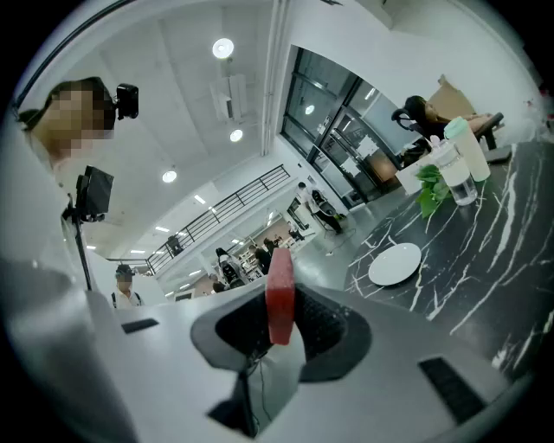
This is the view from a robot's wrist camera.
(1) Is it the plate near (396, 264) or point (273, 175) that's closer to the camera? Return JSON.
Solution: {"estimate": "plate near (396, 264)"}
(2) Give me the range from the camera to point (283, 138). Answer in metres. Round it. Return JSON.
Solution: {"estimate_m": 5.2}
(3) what is distance of point (235, 148) to the camera
Answer in metres. Round it. Return JSON.
Solution: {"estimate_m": 5.4}
